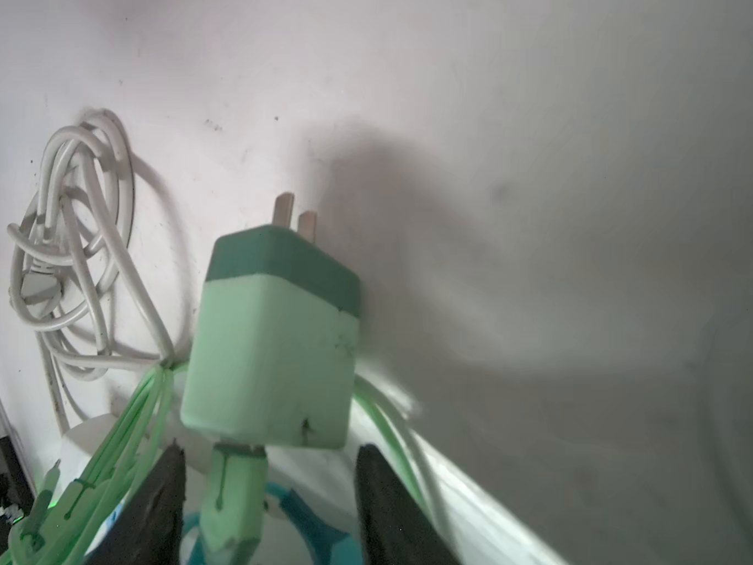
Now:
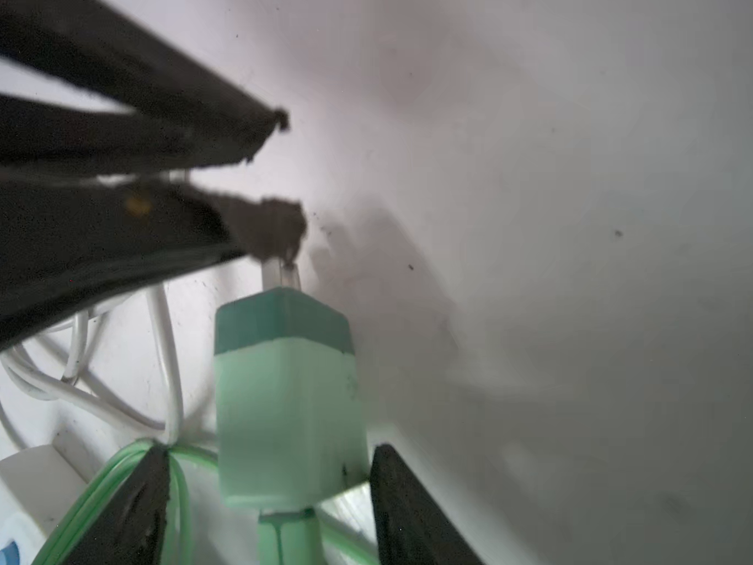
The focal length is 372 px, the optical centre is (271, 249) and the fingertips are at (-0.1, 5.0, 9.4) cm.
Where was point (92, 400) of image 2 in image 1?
[121, 358]
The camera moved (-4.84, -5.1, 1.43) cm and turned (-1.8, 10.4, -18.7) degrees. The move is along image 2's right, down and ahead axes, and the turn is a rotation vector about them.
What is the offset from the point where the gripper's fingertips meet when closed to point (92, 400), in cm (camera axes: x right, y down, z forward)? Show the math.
Same point in image 1: (121, 358)
Lens distortion: small
With the camera's turn undone = (121, 358) rotated by (1.8, -10.4, 18.7) degrees = (9, 286)
Disparity in y = 286 - 400 = -114 px
Pixels from centre = 286 - 249 = 37 px
Depth = (focal length × move down - pixels from centre × move ahead) / disparity = (372 × (-5.1) - 37 × 1.43) / (-114) = (-1897.2 - 52.91) / (-114) = -1950.11 / (-114) = 17.1 cm
Right of the camera ≈ -8.2 cm
Down from the camera ≈ 6.5 cm
Offset = (right, down, depth) - fingertips = (-8.2, 6.5, 17.1) - (-0.1, 5.0, 9.4) = (-8.1, 1.5, 7.7) cm
If I closed now, would that point be between the fingertips? no
